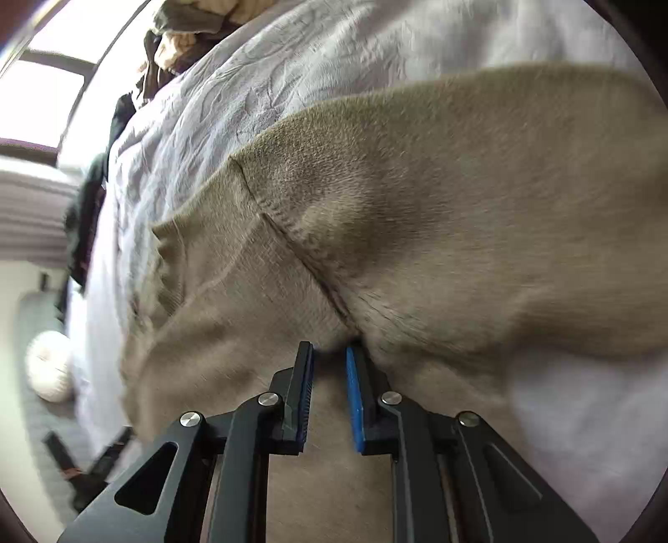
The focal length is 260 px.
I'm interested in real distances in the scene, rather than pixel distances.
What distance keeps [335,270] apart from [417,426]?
0.079 meters

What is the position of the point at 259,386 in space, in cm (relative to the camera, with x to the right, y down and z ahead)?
(-4.2, 6.2, 14.0)

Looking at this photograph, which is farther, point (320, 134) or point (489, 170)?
point (320, 134)

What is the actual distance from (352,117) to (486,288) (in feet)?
0.331

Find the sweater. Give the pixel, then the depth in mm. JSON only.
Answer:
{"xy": [439, 208], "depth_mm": 98}

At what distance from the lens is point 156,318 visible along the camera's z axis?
0.210 metres

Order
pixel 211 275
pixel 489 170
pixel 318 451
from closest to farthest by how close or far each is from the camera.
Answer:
pixel 489 170, pixel 318 451, pixel 211 275

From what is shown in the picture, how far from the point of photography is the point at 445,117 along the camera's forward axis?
8.9 centimetres

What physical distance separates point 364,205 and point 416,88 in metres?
0.066

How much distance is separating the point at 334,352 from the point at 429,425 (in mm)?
61

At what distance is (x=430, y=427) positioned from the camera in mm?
66

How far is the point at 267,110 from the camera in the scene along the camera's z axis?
15.0 cm

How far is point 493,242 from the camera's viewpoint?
0.282 feet

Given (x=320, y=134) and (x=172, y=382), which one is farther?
(x=172, y=382)

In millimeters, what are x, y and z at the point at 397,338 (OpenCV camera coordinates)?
(29, 24, 105)

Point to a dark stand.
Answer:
(86,483)

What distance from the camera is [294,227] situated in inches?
5.11

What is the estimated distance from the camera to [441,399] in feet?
0.313

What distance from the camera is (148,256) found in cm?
23.2
